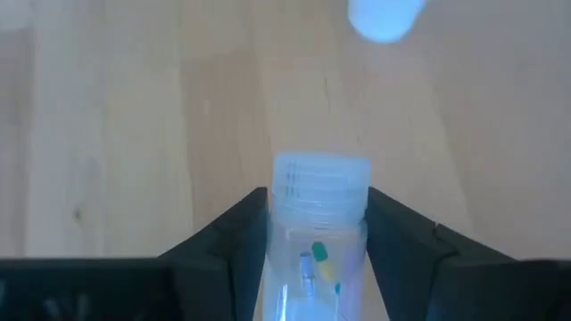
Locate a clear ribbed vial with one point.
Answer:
(318,218)

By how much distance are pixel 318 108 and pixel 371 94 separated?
31 millimetres

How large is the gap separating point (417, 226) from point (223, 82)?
131 mm

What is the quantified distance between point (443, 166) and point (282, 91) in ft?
0.31

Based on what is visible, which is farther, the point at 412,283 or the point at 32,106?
the point at 32,106

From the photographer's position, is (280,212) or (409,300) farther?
(280,212)

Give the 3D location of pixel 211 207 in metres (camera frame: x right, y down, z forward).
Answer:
(-0.038, 0.024, 0.151)

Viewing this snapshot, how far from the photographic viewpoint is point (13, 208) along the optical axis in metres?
0.15

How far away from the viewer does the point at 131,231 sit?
15.0cm

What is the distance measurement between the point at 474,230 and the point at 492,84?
8.1 centimetres

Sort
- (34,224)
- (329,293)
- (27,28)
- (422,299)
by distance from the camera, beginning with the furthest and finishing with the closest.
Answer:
(27,28) > (34,224) > (329,293) > (422,299)

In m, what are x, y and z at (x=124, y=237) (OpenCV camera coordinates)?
(-0.083, 0.039, 0.149)

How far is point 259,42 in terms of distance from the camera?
172mm

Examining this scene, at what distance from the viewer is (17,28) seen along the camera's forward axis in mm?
182

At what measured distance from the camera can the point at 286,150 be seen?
0.16m

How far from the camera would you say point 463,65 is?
0.16m

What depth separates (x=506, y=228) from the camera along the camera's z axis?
0.14 m

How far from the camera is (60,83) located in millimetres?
172
